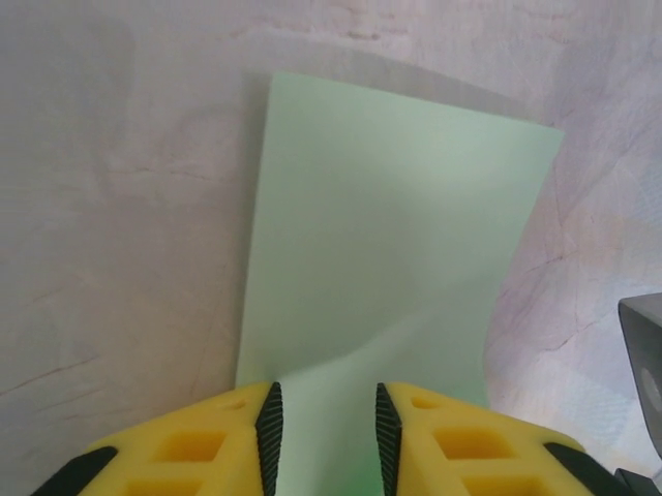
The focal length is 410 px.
In the depth comparison of the spot at pixel <585, 439> and the spot at pixel <110, 369>, the closer one is the spot at pixel <110, 369>.
From where the picture was taken, the spot at pixel <636, 266> is about 0.21 metres away.
When the spot at pixel <388, 183> and the spot at pixel <196, 62> are compared by camera distance, the farther is the spot at pixel <388, 183>.
The spot at pixel <414, 148> has a depth from the camera of 0.10 metres.
